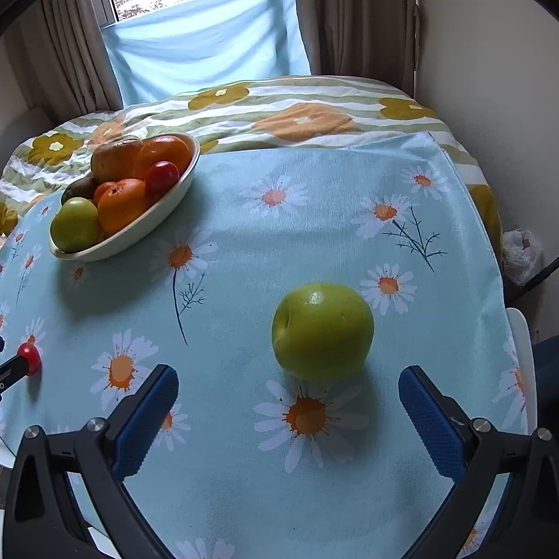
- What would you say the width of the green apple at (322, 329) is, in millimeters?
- 52 millimeters or so.
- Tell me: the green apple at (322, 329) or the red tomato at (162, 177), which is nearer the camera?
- Closer: the green apple
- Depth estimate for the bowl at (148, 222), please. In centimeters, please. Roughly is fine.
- The bowl at (148, 222) sits about 19 centimeters away.
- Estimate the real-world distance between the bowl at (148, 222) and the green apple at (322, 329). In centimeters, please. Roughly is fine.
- About 17 centimeters apart.
